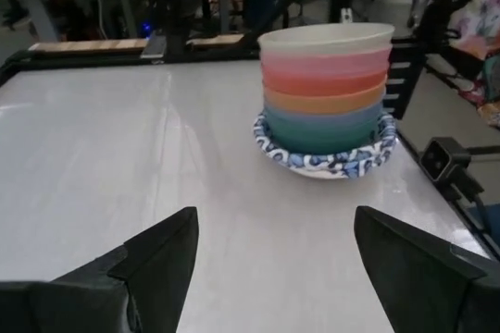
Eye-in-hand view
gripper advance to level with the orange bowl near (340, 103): 23.6 cm
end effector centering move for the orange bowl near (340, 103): right: 8.8 cm and up: 1.3 cm
